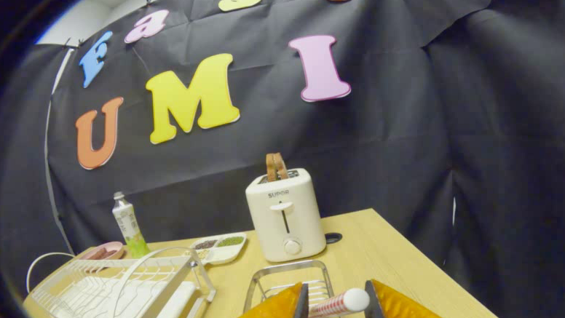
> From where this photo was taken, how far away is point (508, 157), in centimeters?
37.1 centimeters
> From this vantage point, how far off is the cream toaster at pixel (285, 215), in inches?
14.9 inches
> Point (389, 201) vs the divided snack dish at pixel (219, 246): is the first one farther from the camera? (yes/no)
Yes
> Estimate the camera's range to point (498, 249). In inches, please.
15.5 inches
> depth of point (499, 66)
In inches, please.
13.2 inches
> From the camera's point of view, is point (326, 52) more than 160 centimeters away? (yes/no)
No
